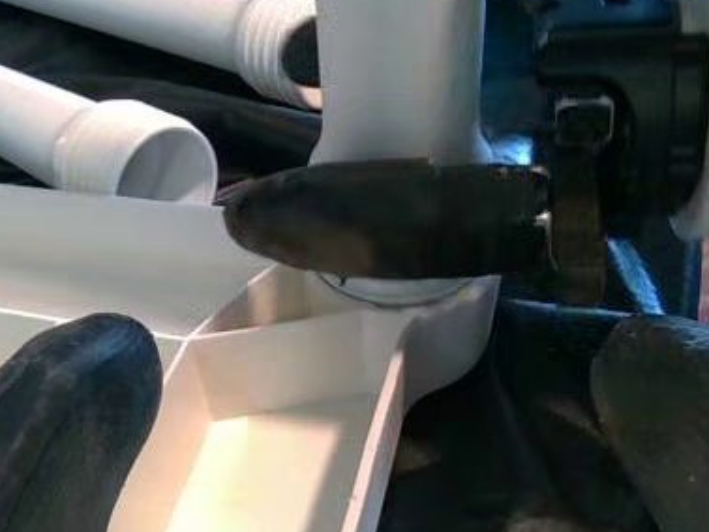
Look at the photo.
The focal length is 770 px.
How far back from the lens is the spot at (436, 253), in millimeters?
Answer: 167 millimeters
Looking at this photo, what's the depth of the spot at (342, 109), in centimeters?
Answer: 17.0 centimeters
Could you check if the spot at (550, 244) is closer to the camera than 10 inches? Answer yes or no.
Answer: Yes
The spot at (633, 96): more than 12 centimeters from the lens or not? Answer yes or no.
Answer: Yes
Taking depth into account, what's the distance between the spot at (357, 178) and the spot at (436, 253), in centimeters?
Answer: 2.4 centimeters
